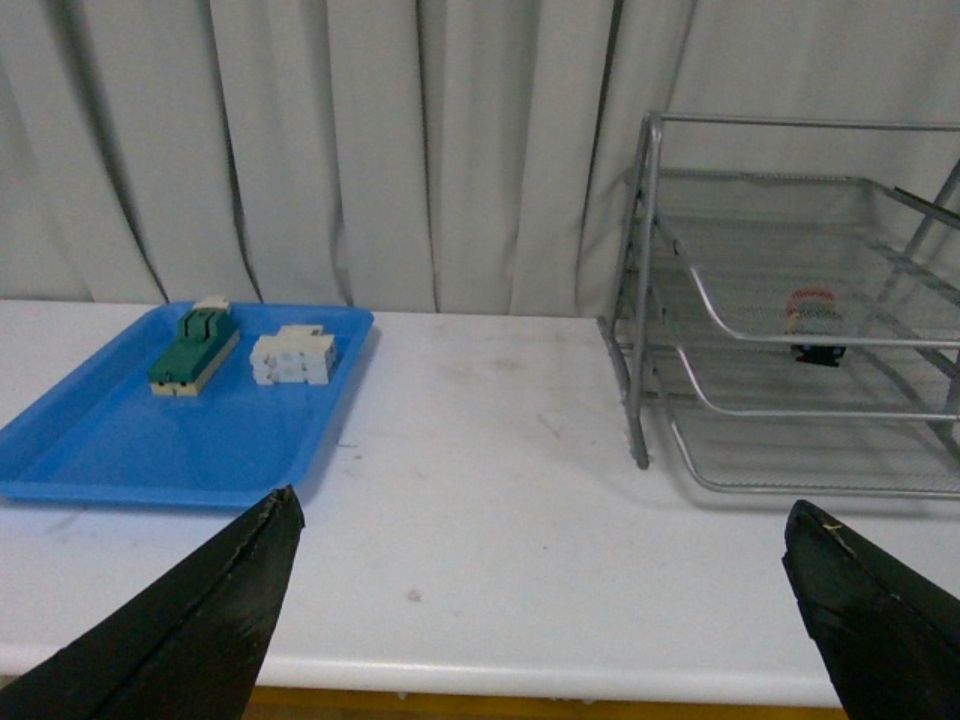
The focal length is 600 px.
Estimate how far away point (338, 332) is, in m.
0.683
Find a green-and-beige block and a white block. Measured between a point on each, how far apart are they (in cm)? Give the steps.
Green-and-beige block: at (194, 350), depth ≈ 61.3 cm
White block: at (296, 356), depth ≈ 59.7 cm
Offset in the image plane ≈ 11.1 cm
Depth offset = 61.3 - 59.7 = 1.6 cm
Total distance = √(offset in the image plane² + depth offset²) = √(11.1² + 1.6²) = 11.2 cm
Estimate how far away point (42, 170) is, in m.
0.651
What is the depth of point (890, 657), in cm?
7.6
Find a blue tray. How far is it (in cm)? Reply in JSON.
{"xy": [107, 437], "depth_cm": 53.5}
